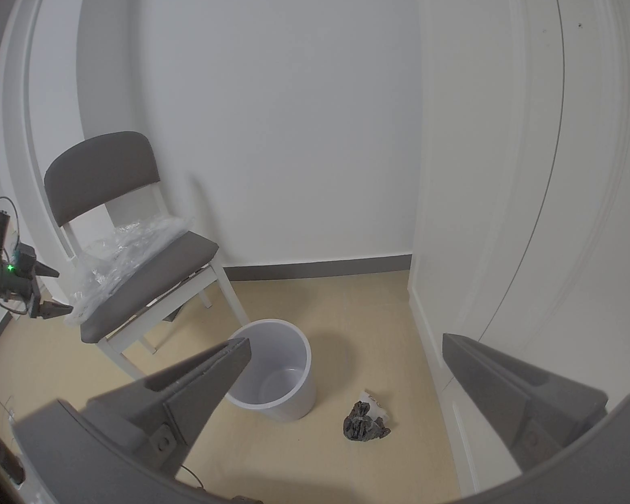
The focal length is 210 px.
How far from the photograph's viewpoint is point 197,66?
531mm

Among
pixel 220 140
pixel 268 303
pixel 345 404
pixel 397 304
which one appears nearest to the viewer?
pixel 345 404

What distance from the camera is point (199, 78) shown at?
0.558 meters

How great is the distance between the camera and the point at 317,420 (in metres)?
0.508

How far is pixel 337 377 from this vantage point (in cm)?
60.8

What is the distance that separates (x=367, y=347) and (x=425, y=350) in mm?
193

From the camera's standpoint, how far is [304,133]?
659mm

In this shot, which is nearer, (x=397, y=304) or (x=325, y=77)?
(x=325, y=77)

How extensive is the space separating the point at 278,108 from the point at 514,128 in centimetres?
68.2

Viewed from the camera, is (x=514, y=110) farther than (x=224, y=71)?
No

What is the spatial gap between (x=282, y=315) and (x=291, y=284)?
186 mm

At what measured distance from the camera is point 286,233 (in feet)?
2.939

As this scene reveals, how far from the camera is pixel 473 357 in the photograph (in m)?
0.060

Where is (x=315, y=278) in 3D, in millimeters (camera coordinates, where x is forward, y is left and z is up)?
(1017, 1, -127)

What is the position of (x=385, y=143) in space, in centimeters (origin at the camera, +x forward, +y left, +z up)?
(64.8, -24.3, 38.1)

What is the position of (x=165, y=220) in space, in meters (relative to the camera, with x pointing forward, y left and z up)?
(0.570, 0.462, 0.087)

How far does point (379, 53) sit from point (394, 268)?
0.874 m

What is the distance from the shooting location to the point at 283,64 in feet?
1.725

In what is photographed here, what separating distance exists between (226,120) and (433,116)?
677 mm

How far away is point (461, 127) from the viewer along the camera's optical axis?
0.266 m

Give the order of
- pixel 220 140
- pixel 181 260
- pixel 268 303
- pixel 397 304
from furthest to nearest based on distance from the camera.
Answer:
pixel 268 303, pixel 397 304, pixel 220 140, pixel 181 260

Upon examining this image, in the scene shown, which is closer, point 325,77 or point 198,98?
point 325,77

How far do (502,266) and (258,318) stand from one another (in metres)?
0.848
